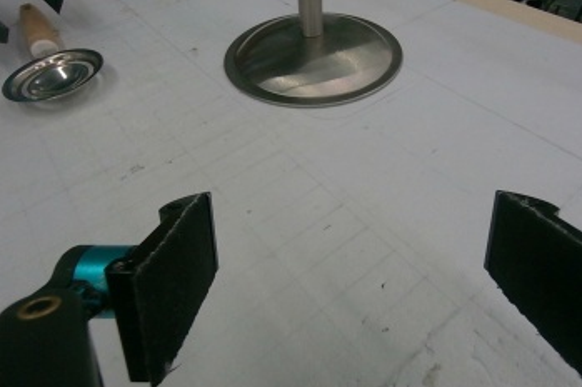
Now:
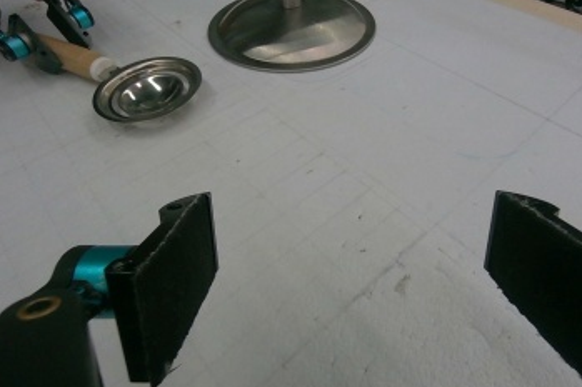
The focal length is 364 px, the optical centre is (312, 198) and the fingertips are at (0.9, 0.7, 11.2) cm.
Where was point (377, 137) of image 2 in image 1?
[404, 187]
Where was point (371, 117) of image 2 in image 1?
[396, 162]
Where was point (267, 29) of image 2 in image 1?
[286, 58]
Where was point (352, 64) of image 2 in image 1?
[377, 98]
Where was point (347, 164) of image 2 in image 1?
[369, 218]
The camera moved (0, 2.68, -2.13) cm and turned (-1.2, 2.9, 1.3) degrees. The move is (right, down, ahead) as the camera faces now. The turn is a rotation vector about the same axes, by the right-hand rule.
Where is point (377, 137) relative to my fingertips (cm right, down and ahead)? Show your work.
Match in image 1: (404, 187)
Lens distortion: small
With the camera's turn undone = (404, 187) rotated by (1.2, -2.9, -1.3) degrees = (384, 178)
Shift in y = 178 - 137 = 41 px
Pixels from centre = 178 - 198 = -20 px
Depth = (focal length * move down - pixels from centre * move ahead) / shift = (364 * 2.68 - (-20) * (-2.13)) / 41 = (975.52 - 42.6) / 41 = 932.92 / 41 = 22.8 cm
Right of the camera = (x - centre x) * depth / focal length = (377 - 312) * 22.8 / 364 = 4.1 cm
Down from the camera = (y - centre y) * depth / focal length = (137 - 198) * 22.8 / 364 = -3.8 cm
Offset = (right, down, depth) - fingertips = (4.1, -3.8, 22.8) - (0.9, 0.7, 11.2) = (3.2, -4.5, 11.6) cm
Is that point where the fingertips would close? no
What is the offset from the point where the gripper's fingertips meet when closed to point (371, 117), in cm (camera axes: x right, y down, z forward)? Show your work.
Match in image 1: (396, 162)
Lens distortion: small
With the camera's turn undone = (396, 162) rotated by (1.2, -2.9, -1.3) degrees = (376, 153)
Shift in y = 153 - 117 = 36 px
Pixels from centre = 153 - 198 = -45 px
Depth = (focal length * move down - pixels from centre * move ahead) / shift = (364 * 2.68 - (-45) * (-2.13)) / 36 = (975.52 - 95.85) / 36 = 879.67 / 36 = 24.4 cm
Right of the camera = (x - centre x) * depth / focal length = (371 - 312) * 24.4 / 364 = 4.0 cm
Down from the camera = (y - centre y) * depth / focal length = (117 - 198) * 24.4 / 364 = -5.4 cm
Offset = (right, down, depth) - fingertips = (4.0, -5.4, 24.4) - (0.9, 0.7, 11.2) = (3.1, -6.1, 13.2) cm
Is that point where the fingertips would close? no
